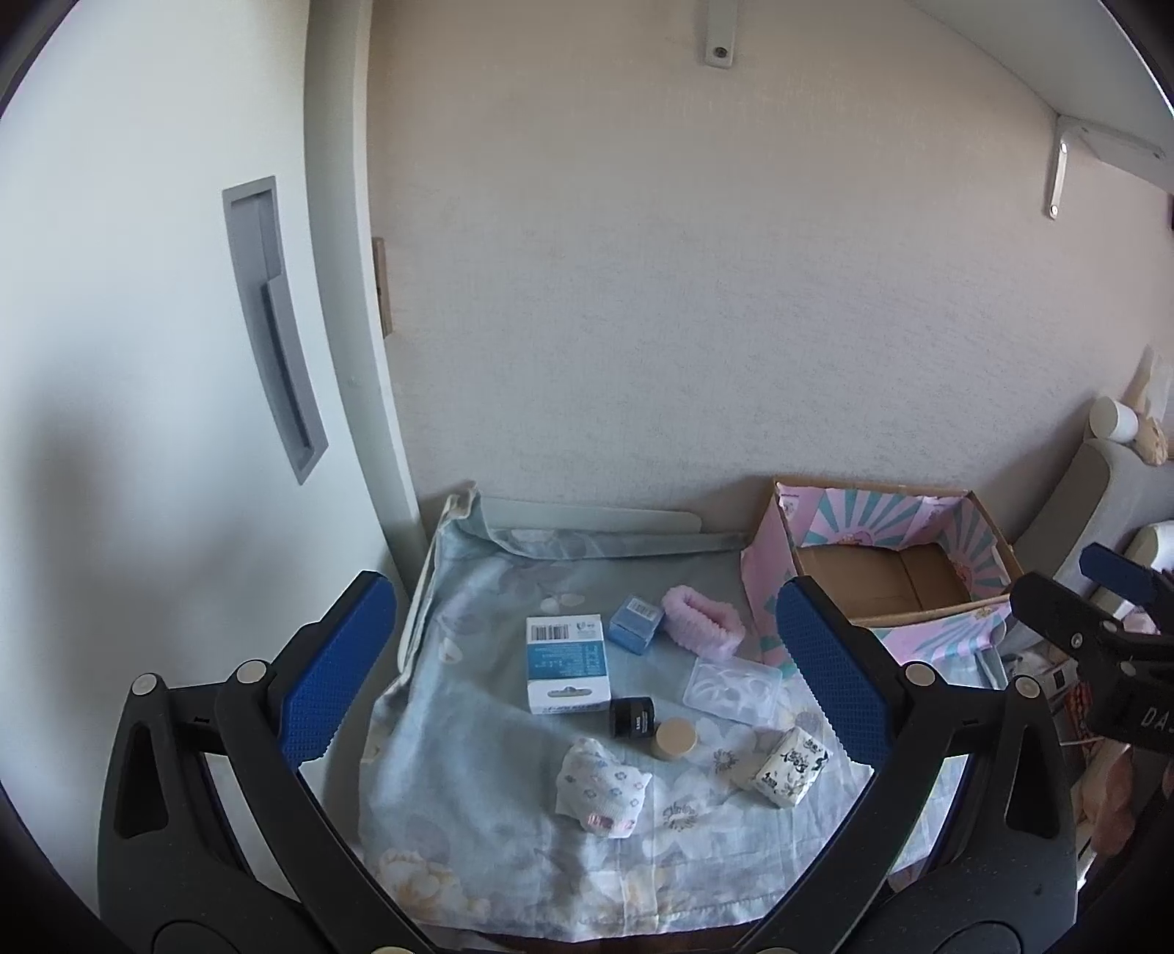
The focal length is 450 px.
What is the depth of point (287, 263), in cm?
23.1
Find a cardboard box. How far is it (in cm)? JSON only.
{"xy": [915, 564], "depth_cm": 46.0}
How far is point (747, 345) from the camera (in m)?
0.354
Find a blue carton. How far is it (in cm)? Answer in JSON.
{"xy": [633, 624], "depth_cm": 39.4}
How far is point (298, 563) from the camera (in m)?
0.280
